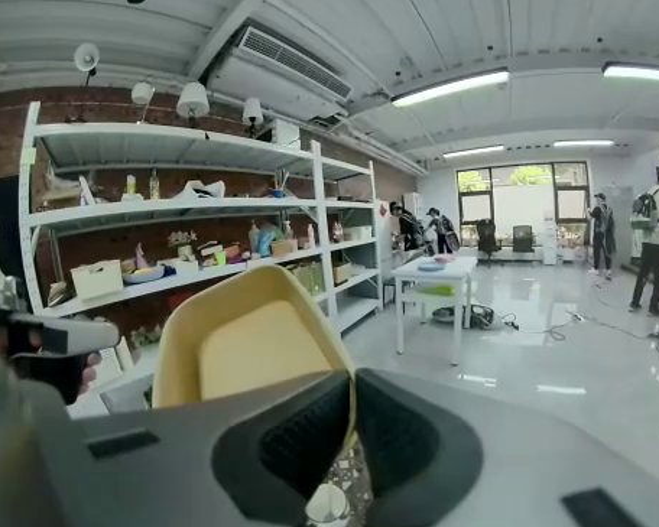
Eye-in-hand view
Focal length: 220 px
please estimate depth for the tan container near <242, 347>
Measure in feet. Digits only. 0.5
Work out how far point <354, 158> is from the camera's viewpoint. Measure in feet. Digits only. 11.5
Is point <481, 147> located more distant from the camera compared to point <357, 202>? yes
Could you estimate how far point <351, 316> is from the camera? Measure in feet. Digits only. 8.1
